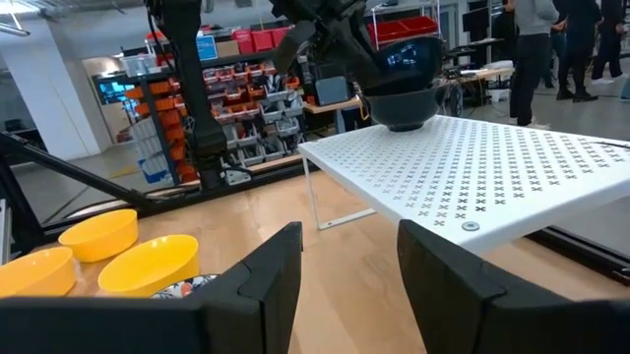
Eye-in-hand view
The surface at [325, 144] — depth (inches)? Use a full sentence.
The z-distance from the camera to the surface at [325, 144] is 17.2 inches.
depth from camera for the bowl at [400, 98]
Use inches. Use a full sentence.
The camera is separated from the bowl at [400, 98] by 15.0 inches.
Of the surface at [590, 205] and the surface at [162, 105], which one is farther from the camera? Use a full sentence.
Between the surface at [162, 105] and the surface at [590, 205], the greater distance from the camera belongs to the surface at [162, 105].
If I'm looking through this camera, how far away is the table at [482, 74] (inches)? Use a full sentence.
In camera coordinates, the table at [482, 74] has a depth of 109.1 inches.
Can you tell how far the surface at [63, 304] is from the camera (inches)? Use a full sentence.
From where the picture was taken, the surface at [63, 304] is about 1.4 inches away.
How far back from the lens is the surface at [155, 84] (inches)? Use a full sentence.
The surface at [155, 84] is at a depth of 101.3 inches.
If I'm looking through this camera, how far away is the surface at [420, 252] (inches)? Use a full sentence.
The surface at [420, 252] is at a depth of 3.4 inches.
I'd like the distance from the camera to the surface at [418, 29]. Use inches. Use a full sentence.
In camera coordinates, the surface at [418, 29] has a depth of 149.6 inches.
